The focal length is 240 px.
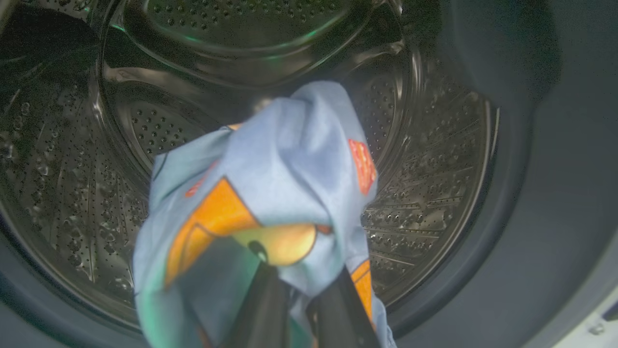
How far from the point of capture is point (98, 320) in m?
0.178

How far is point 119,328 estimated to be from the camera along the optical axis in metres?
0.184

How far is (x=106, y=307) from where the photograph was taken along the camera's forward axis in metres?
0.189

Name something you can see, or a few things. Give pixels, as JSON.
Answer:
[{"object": "light blue printed garment", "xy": [289, 159]}, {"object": "perforated steel drum", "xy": [434, 169]}]

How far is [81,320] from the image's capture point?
16.8 cm

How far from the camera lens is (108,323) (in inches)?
7.16

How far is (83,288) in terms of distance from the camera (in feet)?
0.605

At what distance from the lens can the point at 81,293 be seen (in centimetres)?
18.1

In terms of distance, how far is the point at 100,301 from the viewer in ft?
0.622

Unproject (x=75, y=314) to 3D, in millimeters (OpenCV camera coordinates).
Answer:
(-175, 97, 167)
